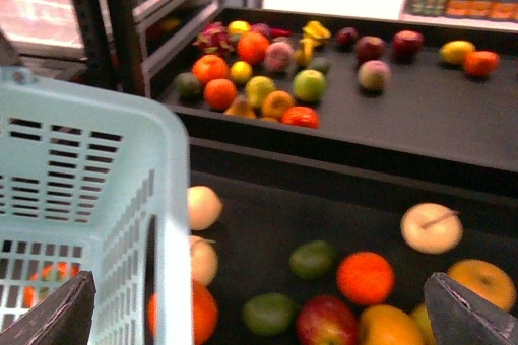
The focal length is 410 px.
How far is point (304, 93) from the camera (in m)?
1.040
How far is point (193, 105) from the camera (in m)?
1.057
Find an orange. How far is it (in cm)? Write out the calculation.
Position in the image: (364, 275)
Edges: (336, 278), (394, 278)
Apparent size = 394 - 336 = 58 px
Real size ~ 8.1 cm
Depth = focal length * real size / apparent size = 410 * 8.1 / 58 = 57.3 cm
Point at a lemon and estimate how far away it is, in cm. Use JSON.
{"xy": [454, 50], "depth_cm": 119.6}
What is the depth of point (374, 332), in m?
0.515
